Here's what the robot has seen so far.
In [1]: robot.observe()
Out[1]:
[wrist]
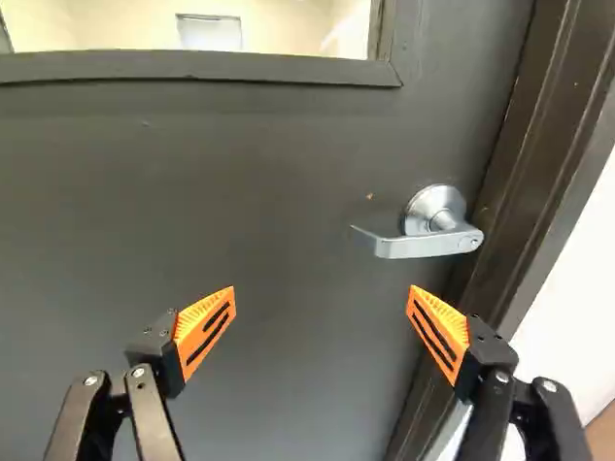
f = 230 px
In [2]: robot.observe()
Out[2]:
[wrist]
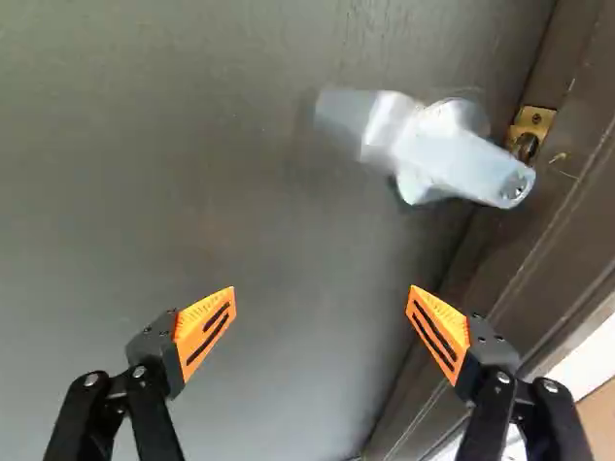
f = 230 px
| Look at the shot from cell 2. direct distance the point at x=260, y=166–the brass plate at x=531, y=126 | 22cm. |
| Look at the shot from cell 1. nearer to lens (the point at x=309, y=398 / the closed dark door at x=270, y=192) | The closed dark door at x=270, y=192. |
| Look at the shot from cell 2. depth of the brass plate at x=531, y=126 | 18cm. |
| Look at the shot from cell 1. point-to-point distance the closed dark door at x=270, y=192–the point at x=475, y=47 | 26cm. |
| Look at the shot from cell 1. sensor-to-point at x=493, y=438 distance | 7cm. |
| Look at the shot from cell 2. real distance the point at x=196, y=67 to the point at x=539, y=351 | 33cm. |
